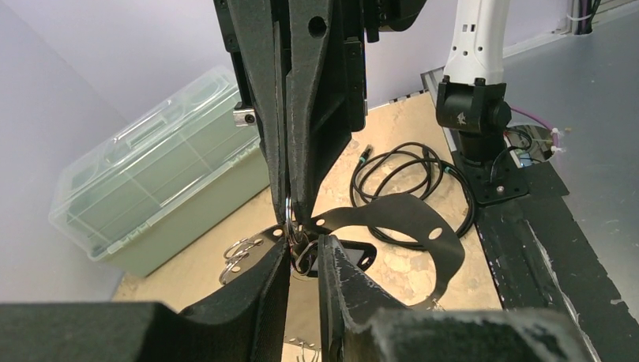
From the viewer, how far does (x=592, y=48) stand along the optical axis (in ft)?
1.96

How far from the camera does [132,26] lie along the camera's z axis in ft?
2.37

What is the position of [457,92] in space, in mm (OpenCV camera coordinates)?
(181, -115, 440)

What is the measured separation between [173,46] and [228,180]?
339 millimetres

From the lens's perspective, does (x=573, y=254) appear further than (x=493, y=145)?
No

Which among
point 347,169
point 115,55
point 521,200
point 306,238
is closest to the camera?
point 306,238

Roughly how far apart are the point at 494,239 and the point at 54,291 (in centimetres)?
76.3

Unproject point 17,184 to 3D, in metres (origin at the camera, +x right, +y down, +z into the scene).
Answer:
(-0.556, 0.007, 0.631)

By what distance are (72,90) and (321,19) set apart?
2.833 feet

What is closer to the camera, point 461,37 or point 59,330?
point 59,330

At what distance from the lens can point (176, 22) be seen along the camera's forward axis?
0.71 meters

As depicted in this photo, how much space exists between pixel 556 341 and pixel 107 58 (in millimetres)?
944

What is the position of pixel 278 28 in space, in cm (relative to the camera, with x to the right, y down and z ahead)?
(-1.7, -6.4, 14.5)

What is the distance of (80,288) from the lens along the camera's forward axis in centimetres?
67.9

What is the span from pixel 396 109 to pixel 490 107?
31.2 centimetres

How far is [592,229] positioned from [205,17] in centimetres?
74.9

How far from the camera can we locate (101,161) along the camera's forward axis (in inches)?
24.82

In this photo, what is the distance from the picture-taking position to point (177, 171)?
2.001 feet

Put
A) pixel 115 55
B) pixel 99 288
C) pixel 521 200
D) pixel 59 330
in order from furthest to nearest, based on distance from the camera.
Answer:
pixel 115 55 → pixel 99 288 → pixel 521 200 → pixel 59 330

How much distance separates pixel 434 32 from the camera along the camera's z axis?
0.70m

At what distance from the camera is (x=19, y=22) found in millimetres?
717

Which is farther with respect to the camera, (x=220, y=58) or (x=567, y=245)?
(x=220, y=58)

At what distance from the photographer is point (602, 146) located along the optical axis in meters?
0.46
